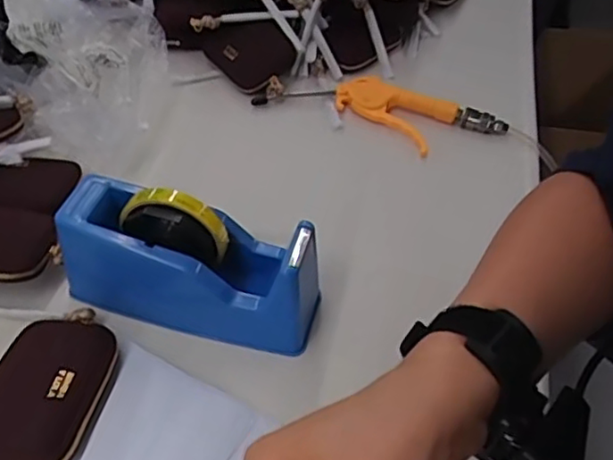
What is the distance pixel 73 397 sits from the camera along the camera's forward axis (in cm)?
43.1

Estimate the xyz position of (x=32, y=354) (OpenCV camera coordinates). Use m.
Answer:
(-0.201, 0.091, 0.454)

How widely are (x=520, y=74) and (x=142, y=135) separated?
0.738 m

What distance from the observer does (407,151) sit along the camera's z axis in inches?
26.57

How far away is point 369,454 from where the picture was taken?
0.244 m

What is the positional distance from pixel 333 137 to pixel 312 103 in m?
0.064

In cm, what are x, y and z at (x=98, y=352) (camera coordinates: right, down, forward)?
(-15.5, 9.1, 46.2)

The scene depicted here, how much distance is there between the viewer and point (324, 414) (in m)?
0.266

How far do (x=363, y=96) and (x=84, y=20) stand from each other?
38.2 centimetres

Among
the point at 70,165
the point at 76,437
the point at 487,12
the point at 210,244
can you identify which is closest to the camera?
the point at 76,437

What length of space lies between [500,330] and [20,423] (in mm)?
323

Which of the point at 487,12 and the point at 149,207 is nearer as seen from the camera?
the point at 149,207

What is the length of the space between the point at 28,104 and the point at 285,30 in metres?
0.307

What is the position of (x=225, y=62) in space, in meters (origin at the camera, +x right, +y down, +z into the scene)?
(-0.098, -0.202, 0.742)

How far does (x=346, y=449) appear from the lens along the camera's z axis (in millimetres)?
247

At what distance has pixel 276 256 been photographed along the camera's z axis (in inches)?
19.99

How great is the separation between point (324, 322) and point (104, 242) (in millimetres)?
190

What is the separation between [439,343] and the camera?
287 millimetres

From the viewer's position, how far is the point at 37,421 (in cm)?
42.1

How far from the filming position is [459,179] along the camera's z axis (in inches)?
26.61

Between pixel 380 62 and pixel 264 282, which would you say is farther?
pixel 380 62

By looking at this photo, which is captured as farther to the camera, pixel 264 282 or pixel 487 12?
pixel 487 12

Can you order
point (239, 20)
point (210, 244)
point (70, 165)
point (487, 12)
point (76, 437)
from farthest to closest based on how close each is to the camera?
point (487, 12) → point (239, 20) → point (70, 165) → point (210, 244) → point (76, 437)
